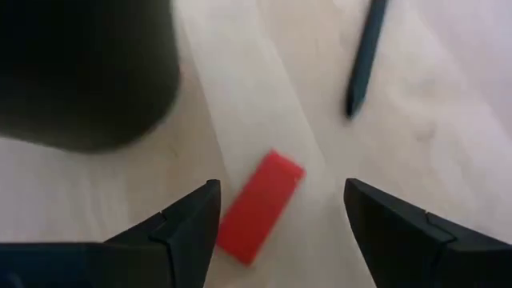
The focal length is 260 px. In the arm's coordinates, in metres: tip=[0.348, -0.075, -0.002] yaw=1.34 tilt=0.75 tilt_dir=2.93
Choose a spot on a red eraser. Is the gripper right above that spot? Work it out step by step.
Red eraser: pixel (260, 206)
Where the gripper would land: (281, 192)
Gap right in the image ≈ -0.009 m
Gap up in the image ≈ -0.006 m
Image right, in the arm's axes = (cos(yaw), sin(yaw)) = (cos(1.34), sin(1.34)) = (0.229, 0.973)
Image up, in the arm's axes = (-sin(yaw), cos(yaw)) = (-0.973, 0.229)
Move = gap right × image right + gap up × image up = -0.009 × (0.229, 0.973) + (-0.006) × (-0.973, 0.229) = (0.004, -0.010) m
Goal = tip + move = (0.348, -0.075) + (0.004, -0.010) = (0.352, -0.085) m
Distance to move = √(0.004² + (-0.010)²) = 0.011 m
Lined up (within 0.02 m)? 0.011 < 0.02, so yes
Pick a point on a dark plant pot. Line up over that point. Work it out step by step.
Dark plant pot: pixel (80, 72)
Where the gripper would land: (281, 192)
Gap right in the image ≈ -0.061 m
Gap up in the image ≈ 0.024 m
Image right, in the arm's axes = (cos(yaw), sin(yaw)) = (cos(1.34), sin(1.34)) = (0.229, 0.973)
Image up, in the arm's axes = (-sin(yaw), cos(yaw)) = (-0.973, 0.229)
Move = gap right × image right + gap up × image up = -0.061 × (0.229, 0.973) + 0.024 × (-0.973, 0.229) = (-0.037, -0.054) m
Goal = tip + move = (0.348, -0.075) + (-0.037, -0.054) = (0.311, -0.129) m
Distance to move = √((-0.037)² + (-0.054)²) = 0.065 m
Lined up before the move (within 0.02 m)? 0.065 ≥ 0.02, so no
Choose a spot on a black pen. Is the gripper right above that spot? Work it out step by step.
Black pen: pixel (364, 59)
Where the gripper would land: (281, 192)
Gap right in the image ≈ 0.047 m
Gap up in the image ≈ 0.071 m
Image right, in the arm's axes = (cos(yaw), sin(yaw)) = (cos(1.34), sin(1.34)) = (0.229, 0.973)
Image up, in the arm's axes = (-sin(yaw), cos(yaw)) = (-0.973, 0.229)
Move = gap right × image right + gap up × image up = 0.047 × (0.229, 0.973) + 0.071 × (-0.973, 0.229) = (-0.058, 0.062) m
Goal = tip + move = (0.348, -0.075) + (-0.058, 0.062) = (0.290, -0.013) m
Distance to move = √((-0.058)² + 0.062²) = 0.085 m
Lined up (within 0.02 m)? 0.085 ≥ 0.02, so no
